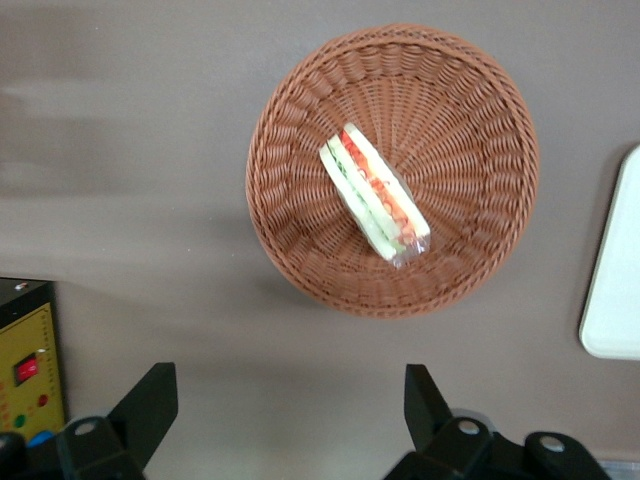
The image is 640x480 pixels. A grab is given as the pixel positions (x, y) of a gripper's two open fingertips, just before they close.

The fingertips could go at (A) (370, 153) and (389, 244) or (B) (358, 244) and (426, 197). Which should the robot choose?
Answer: B

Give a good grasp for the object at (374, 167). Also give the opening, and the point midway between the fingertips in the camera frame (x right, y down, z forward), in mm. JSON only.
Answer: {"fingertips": [[343, 227], [422, 179]], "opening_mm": 83, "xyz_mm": [54, -38, 354]}

